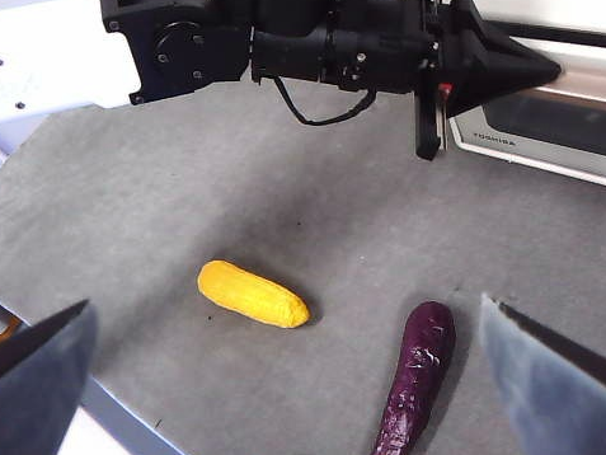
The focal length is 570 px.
Query: For the surface at x=423, y=434 and the surface at x=338, y=20, whose distance to the camera is larger? Answer in a sentence.
Result: Seen from the camera, of the surface at x=423, y=434 and the surface at x=338, y=20 the further one is the surface at x=423, y=434.
Query: Which is farther away in this picture, the surface at x=595, y=160 or the surface at x=605, y=414? Answer in a sentence.
Result: Ranking the surface at x=595, y=160 and the surface at x=605, y=414 by depth, the farther comes out as the surface at x=595, y=160.
Query: Report the depth value at the surface at x=57, y=453. Answer in a sentence.
Result: Looking through the camera, the surface at x=57, y=453 is about 10.8 cm away.
Query: distance camera the surface at x=471, y=164
Answer in a sentence.
Result: The distance between the camera and the surface at x=471, y=164 comes out to 59.7 cm.
Query: Depth to the surface at x=286, y=271, please. Answer in a sentence.
Result: The surface at x=286, y=271 appears at a camera distance of 61.0 cm.
Query: Let me check the distance from the surface at x=595, y=160 to the surface at x=286, y=271. Answer in a sentence.
Result: Taking depth into account, the surface at x=595, y=160 and the surface at x=286, y=271 are 30.9 cm apart.
Query: Next, the distance between the surface at x=338, y=20 and the surface at x=471, y=164. Answer in a sentence.
Result: The segment joining the surface at x=338, y=20 and the surface at x=471, y=164 has a length of 30.5 cm.
